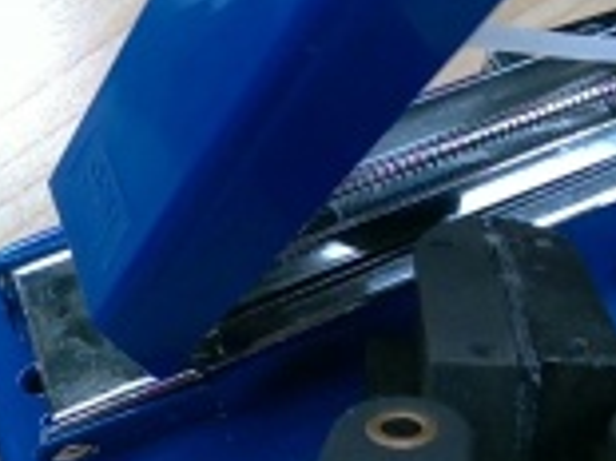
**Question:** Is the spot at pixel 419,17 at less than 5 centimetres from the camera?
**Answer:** no

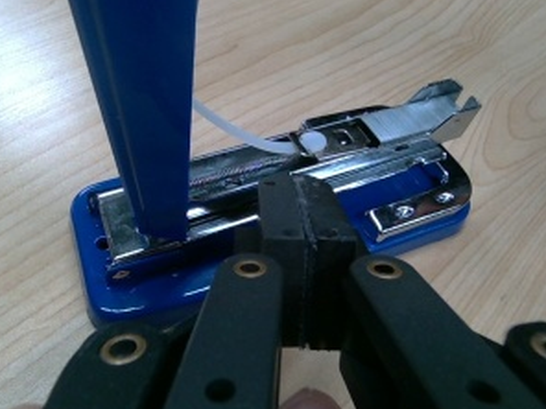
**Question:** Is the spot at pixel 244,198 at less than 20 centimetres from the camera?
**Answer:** yes

